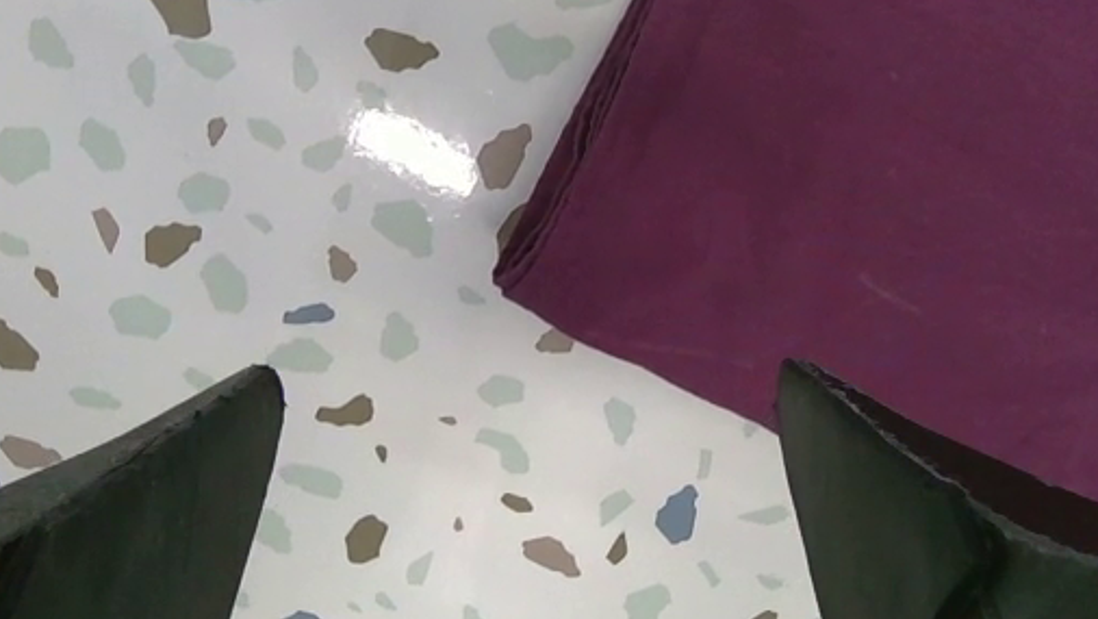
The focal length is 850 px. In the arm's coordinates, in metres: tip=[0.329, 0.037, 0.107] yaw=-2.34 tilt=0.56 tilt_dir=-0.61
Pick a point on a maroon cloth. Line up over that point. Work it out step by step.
Maroon cloth: at (912, 131)
Where the gripper would land: (573, 229)
Offset right in the image ~ 0.089 m
Offset up in the image ~ 0.029 m
Image right, in the arm's axes = (cos(yaw), sin(yaw)) = (cos(-2.34), sin(-2.34)) = (-0.696, -0.718)
Image up, in the arm's axes = (-sin(yaw), cos(yaw)) = (0.718, -0.696)
Move = offset right * image right + offset up * image up = 0.089 * (-0.696, -0.718) + 0.029 * (0.718, -0.696) = (-0.041, -0.084) m
Target = tip + move = (0.329, 0.037) + (-0.041, -0.084) = (0.288, -0.047) m
Length of the move = sqrt((-0.041)**2 + (-0.084)**2) = 0.093 m
Already lined up (within 0.02 m)? 0.093 >= 0.02, so no
